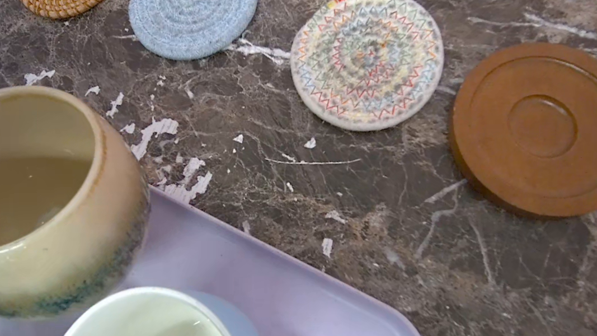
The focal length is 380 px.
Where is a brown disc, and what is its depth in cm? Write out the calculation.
Position in the image: (547, 136)
Edges: (537, 215), (559, 44)
Span in the image = sqrt((559 - 537)^2 + (215 - 44)^2) = 172 px
Real span: about 11.0 cm
Distance from the camera = focal length * real span / span in the image = 380 * 11.0 / 172 = 24.3 cm
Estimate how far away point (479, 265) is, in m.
0.232
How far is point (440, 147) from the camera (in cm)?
25.3
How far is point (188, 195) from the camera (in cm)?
27.0
